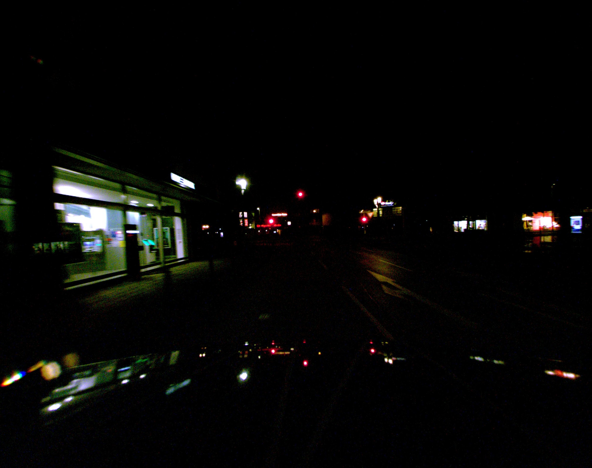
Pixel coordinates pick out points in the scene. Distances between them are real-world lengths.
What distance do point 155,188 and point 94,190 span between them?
196 cm

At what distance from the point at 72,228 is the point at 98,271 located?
16.2ft

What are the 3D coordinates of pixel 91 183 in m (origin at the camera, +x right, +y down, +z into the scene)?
(-6.62, -1.71, 6.70)

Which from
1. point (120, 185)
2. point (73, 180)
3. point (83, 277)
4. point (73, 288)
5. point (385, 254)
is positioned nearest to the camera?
point (73, 288)

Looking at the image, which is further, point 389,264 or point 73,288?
point 389,264

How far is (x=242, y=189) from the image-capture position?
1138 centimetres

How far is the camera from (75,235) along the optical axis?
6.21 meters

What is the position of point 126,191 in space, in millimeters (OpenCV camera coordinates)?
(-6605, -1725, 8042)

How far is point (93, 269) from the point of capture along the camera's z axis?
31.1ft

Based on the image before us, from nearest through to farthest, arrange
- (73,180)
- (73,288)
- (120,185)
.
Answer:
(73,288), (73,180), (120,185)

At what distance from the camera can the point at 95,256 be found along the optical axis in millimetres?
9667

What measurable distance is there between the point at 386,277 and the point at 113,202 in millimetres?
12096

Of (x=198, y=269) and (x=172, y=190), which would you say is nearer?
(x=172, y=190)

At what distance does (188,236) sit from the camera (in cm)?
1191

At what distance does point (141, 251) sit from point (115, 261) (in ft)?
10.3

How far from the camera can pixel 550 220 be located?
40284mm

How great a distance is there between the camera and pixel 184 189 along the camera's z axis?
855cm

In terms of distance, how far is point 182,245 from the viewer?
38.1 ft

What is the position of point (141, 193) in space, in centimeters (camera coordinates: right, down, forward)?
(-628, -172, 837)

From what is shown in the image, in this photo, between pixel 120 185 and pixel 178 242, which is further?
pixel 178 242

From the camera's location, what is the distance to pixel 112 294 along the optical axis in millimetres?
6034

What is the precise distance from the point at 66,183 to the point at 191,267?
218 inches

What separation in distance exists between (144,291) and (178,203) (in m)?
6.67
